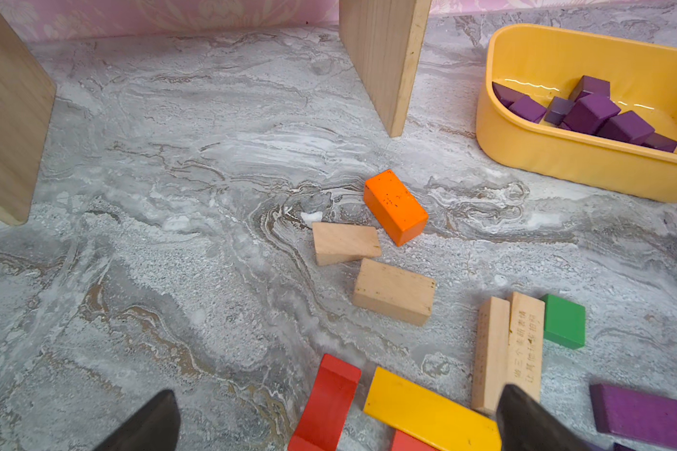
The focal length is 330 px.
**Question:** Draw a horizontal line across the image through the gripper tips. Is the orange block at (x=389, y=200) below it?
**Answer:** no

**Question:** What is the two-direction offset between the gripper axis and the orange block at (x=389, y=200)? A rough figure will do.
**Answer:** right by 4 centimetres and down by 3 centimetres

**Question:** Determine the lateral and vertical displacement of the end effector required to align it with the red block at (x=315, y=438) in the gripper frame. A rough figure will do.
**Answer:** left by 2 centimetres and down by 13 centimetres

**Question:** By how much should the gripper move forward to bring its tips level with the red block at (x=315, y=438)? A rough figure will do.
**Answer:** 6 centimetres

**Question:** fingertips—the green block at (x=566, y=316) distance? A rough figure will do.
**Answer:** 24 centimetres

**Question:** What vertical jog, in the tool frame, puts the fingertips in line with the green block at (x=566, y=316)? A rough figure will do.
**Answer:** down by 9 centimetres

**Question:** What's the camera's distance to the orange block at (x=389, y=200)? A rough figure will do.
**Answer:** 29 centimetres

